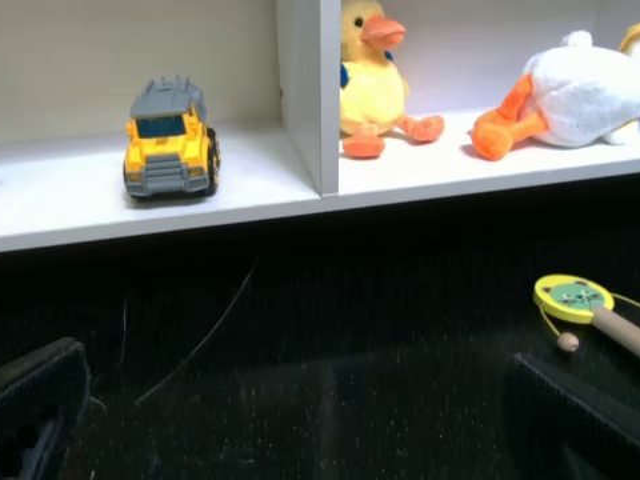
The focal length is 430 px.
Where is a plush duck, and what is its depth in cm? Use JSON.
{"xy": [590, 87], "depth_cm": 31.0}
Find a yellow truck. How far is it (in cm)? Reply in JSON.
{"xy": [171, 164], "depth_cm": 29.1}
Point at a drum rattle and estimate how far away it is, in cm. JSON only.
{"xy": [571, 298], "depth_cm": 30.6}
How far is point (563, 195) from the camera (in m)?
0.457
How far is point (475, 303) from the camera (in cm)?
33.3
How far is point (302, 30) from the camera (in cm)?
29.4
